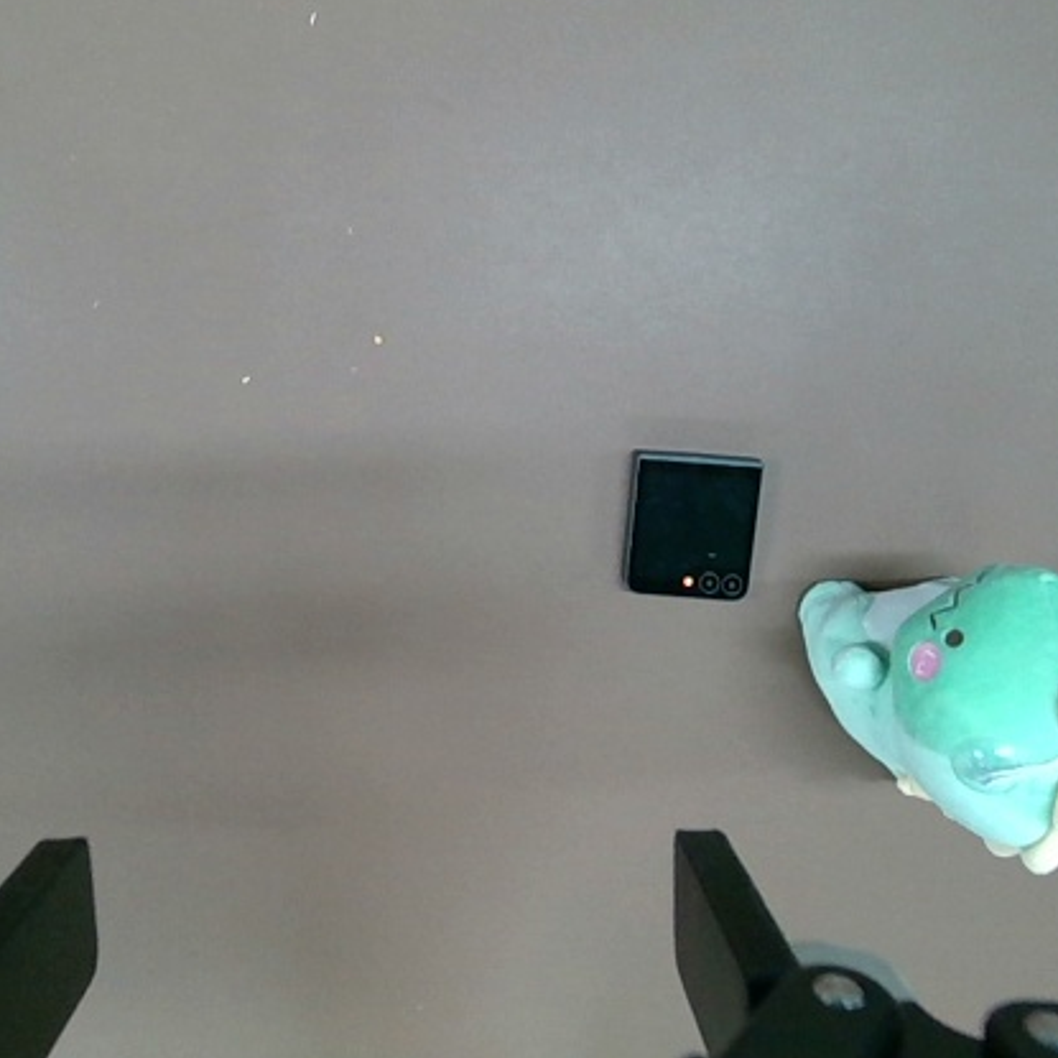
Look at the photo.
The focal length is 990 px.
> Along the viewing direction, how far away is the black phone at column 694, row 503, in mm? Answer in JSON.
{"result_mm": 568}
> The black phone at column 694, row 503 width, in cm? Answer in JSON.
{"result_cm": 7.3}
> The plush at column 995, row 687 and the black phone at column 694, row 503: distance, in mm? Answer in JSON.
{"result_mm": 194}
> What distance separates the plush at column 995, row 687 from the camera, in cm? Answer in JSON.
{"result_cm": 41.4}
